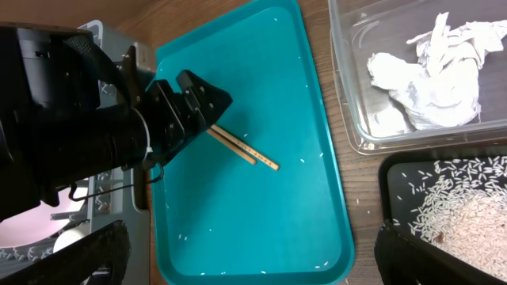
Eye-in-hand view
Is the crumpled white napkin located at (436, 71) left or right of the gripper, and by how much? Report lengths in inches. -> right by 7.4 inches
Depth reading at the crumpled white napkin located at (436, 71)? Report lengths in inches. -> about 10.2 inches
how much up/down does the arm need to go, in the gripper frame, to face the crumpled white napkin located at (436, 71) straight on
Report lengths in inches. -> up by 1.1 inches
